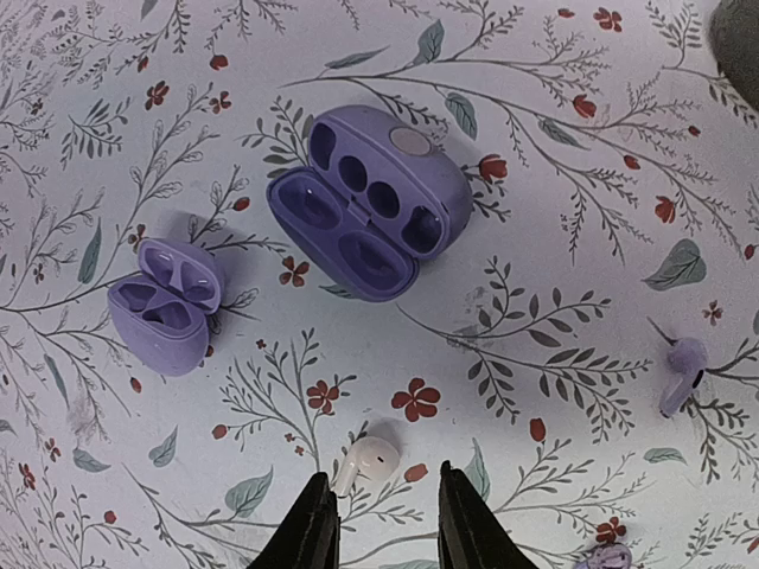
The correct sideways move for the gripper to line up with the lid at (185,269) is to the left.
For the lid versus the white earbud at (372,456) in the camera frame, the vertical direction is up.
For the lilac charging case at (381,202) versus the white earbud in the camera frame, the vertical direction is up.
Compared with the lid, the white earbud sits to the right in the photo.
